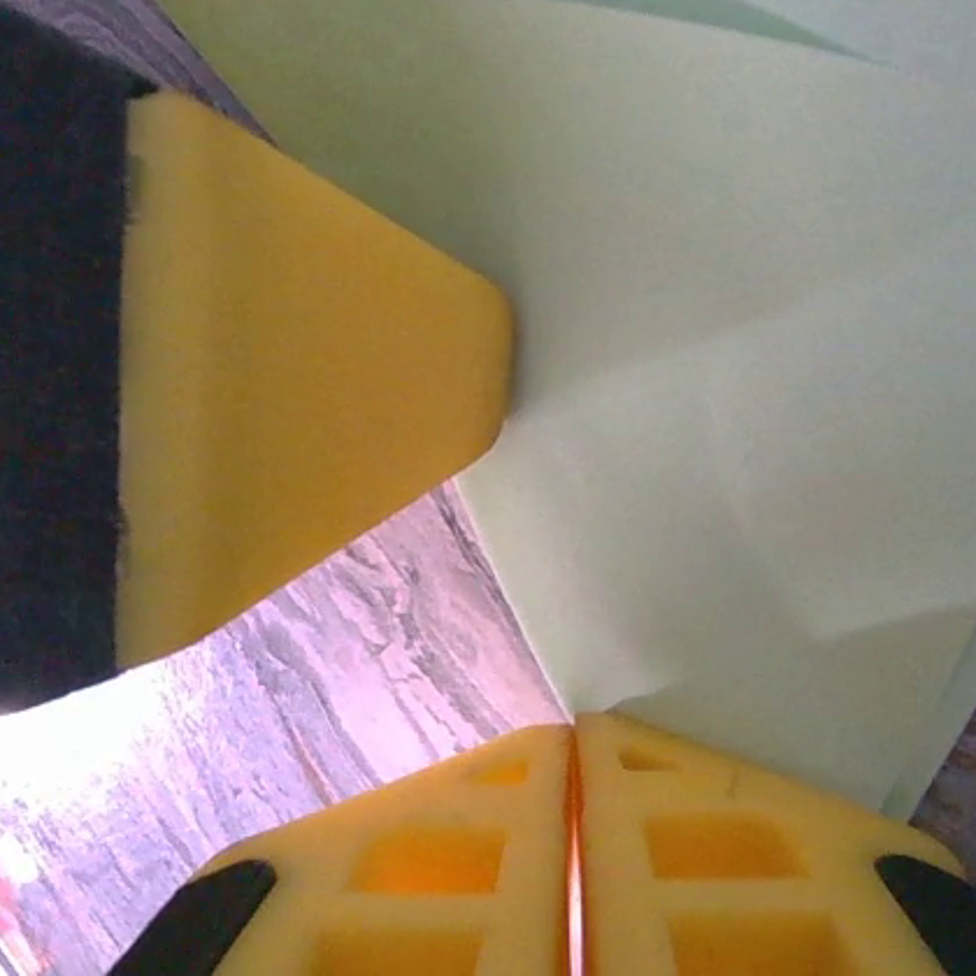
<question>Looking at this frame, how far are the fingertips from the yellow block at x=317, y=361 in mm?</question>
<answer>Around 53 millimeters</answer>
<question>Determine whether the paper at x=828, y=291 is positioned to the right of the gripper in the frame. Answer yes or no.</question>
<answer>Yes</answer>
